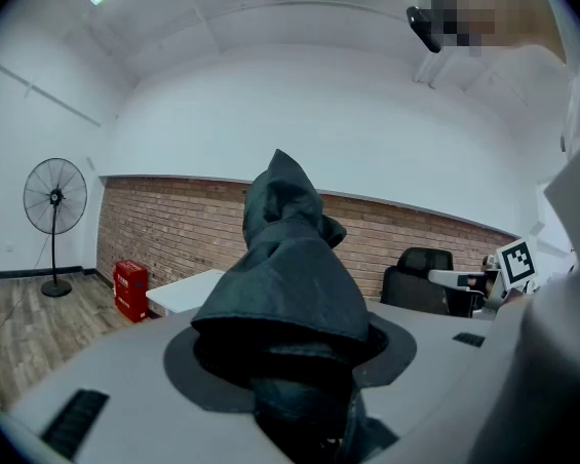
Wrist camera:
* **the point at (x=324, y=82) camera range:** 93cm
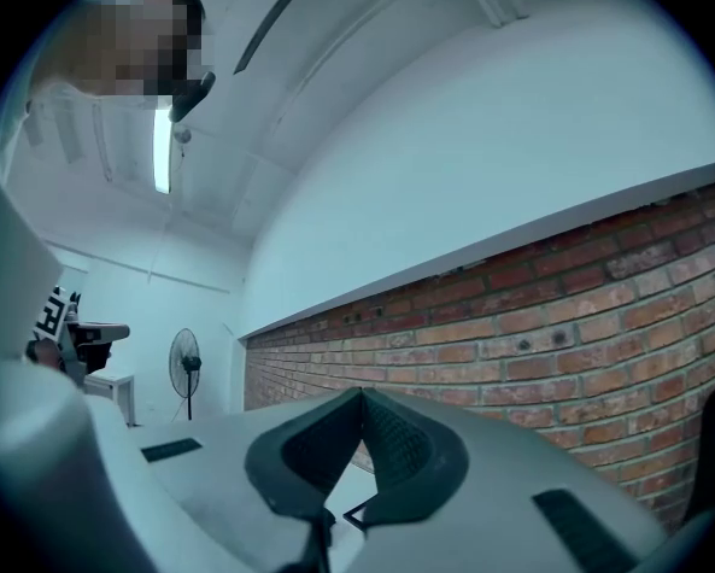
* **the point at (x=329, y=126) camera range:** 136cm
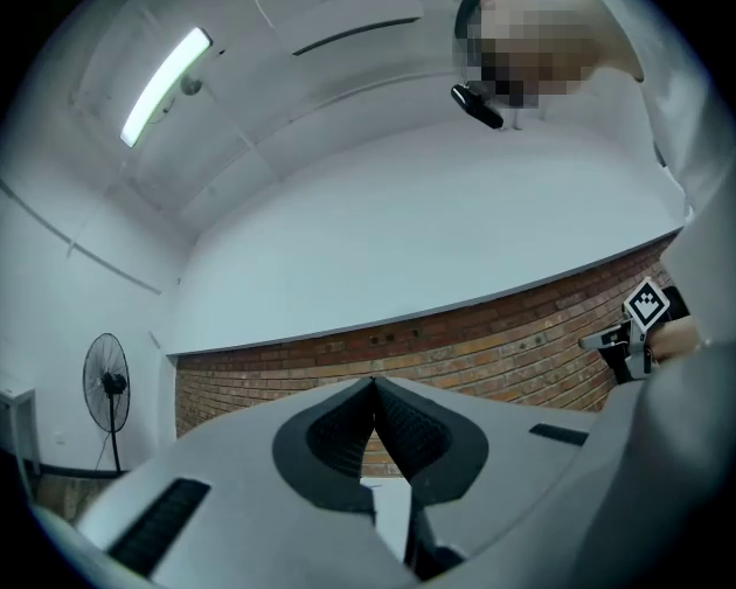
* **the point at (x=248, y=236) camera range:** 125cm
